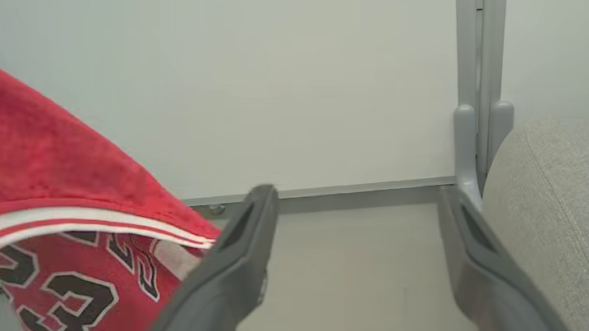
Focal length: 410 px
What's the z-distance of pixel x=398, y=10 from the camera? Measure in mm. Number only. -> 665
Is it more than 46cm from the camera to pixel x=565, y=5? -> Yes
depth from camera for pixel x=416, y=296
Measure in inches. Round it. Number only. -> 27
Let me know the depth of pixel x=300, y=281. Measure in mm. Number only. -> 773
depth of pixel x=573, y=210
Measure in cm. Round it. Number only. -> 31
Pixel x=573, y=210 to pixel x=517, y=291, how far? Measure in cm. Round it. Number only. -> 31
